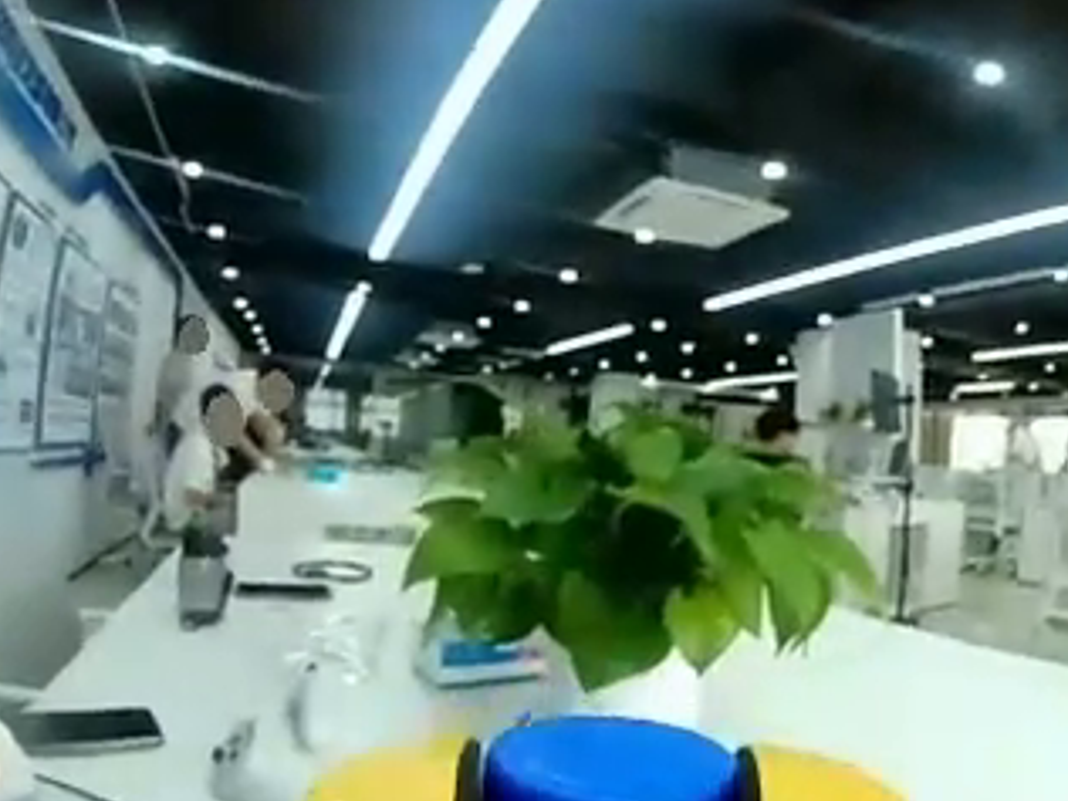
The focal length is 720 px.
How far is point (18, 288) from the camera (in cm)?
237.6
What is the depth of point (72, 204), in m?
2.929
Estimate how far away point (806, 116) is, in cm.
324.8
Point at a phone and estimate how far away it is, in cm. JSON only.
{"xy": [86, 731], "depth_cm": 42.3}
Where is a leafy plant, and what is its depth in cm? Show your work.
Location: (620, 542)
Edges: (633, 407), (641, 674)
Size in pixels = √((641 - 633)² + (674 - 407)²) = 267 px
Physical size ≈ 20.2 cm
Distance = focal length · physical size / size in pixels = 720 · 20.2 / 267 = 54.5 cm
